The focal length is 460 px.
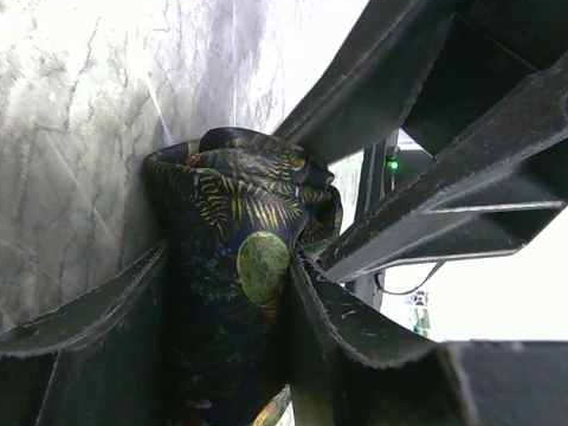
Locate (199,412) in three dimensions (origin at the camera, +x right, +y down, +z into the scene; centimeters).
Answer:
(-2.2, 5.1, 11.8)

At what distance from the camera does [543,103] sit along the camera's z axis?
0.113 metres

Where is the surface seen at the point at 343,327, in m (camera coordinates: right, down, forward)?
(0.010, 0.020, 0.082)

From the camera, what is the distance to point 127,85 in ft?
0.423

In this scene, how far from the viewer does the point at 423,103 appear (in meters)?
0.178

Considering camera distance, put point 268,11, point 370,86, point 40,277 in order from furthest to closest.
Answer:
1. point 268,11
2. point 370,86
3. point 40,277

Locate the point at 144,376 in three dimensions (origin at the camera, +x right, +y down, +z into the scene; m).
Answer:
(-0.032, 0.038, 0.105)

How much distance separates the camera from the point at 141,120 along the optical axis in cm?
13.6

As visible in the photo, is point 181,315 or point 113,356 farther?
point 181,315

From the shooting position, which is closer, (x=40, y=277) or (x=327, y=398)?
(x=327, y=398)

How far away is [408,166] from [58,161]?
42.3cm

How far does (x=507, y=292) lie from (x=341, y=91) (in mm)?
957

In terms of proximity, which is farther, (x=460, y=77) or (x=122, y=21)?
(x=460, y=77)

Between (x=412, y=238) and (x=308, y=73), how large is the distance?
170 millimetres

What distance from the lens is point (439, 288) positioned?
102.3 cm

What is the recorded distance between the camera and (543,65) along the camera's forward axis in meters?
0.139

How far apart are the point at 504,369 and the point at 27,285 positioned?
0.099m

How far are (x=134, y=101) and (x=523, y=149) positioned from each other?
0.342ft

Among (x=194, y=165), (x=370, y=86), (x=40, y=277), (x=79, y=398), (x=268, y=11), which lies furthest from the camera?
(x=268, y=11)

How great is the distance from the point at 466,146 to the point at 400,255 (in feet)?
0.137

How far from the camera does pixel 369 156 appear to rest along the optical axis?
1.517 ft

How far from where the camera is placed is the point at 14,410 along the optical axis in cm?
5.2

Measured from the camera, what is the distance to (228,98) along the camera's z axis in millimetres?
187
